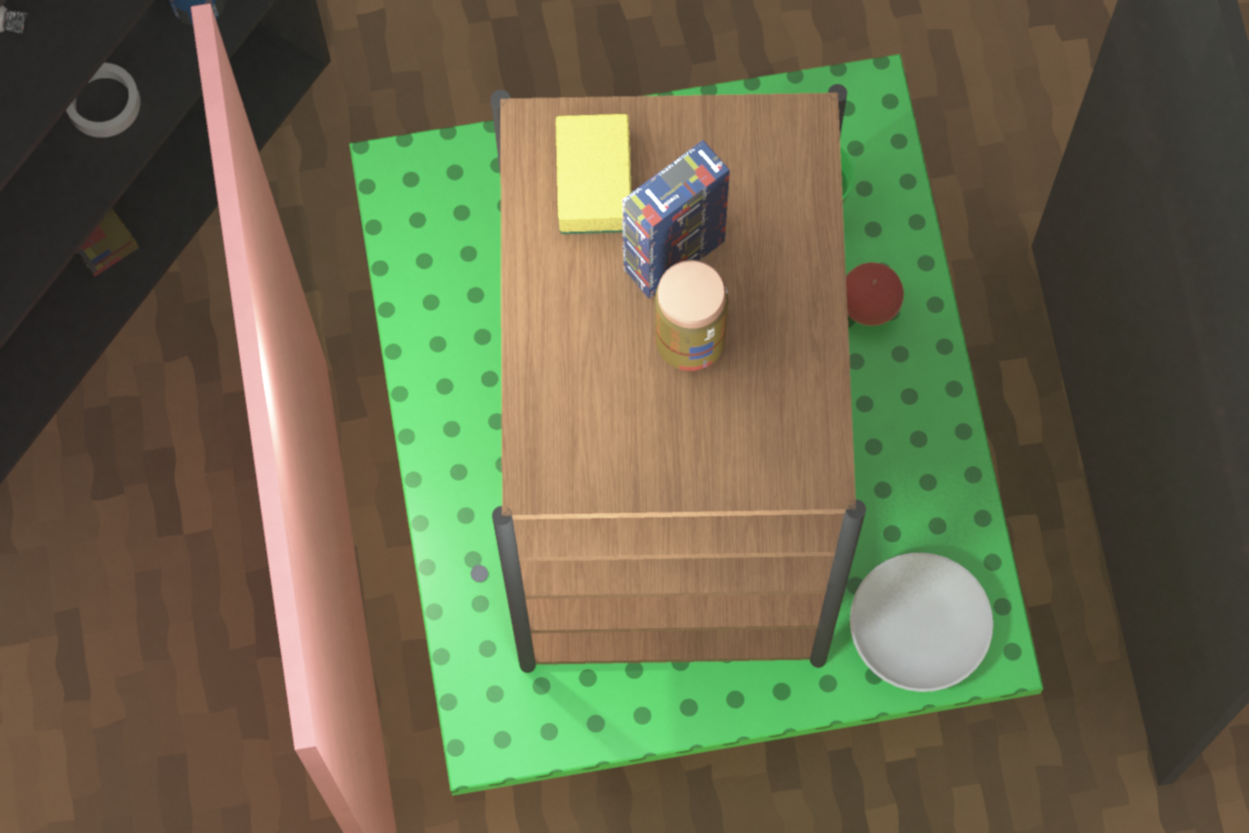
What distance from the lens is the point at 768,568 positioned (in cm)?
283.4

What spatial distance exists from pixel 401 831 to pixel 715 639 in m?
0.871

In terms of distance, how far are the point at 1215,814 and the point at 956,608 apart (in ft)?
2.868

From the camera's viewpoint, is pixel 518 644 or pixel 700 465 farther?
pixel 518 644

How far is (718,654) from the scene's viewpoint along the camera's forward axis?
3100 millimetres

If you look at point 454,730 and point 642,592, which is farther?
point 454,730

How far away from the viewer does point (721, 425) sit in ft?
8.461

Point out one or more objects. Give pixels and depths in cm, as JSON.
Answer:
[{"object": "bowl", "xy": [921, 621], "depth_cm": 312.1}, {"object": "box", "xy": [675, 217], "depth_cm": 247.7}]

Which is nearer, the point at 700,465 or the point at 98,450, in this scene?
the point at 700,465

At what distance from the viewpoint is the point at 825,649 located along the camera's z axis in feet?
9.928

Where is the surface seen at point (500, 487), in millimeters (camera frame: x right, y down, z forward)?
(-139, 79, 3176)

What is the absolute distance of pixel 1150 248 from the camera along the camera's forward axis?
11.047 ft

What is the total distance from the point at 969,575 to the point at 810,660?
0.197m

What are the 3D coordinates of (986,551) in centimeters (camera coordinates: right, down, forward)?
(40.1, 15.0, 314.9)

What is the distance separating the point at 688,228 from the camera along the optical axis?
2.528m

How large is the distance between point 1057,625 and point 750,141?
4.678 feet

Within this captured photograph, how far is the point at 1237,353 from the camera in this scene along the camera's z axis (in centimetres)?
306.0

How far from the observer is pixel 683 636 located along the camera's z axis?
10.194ft
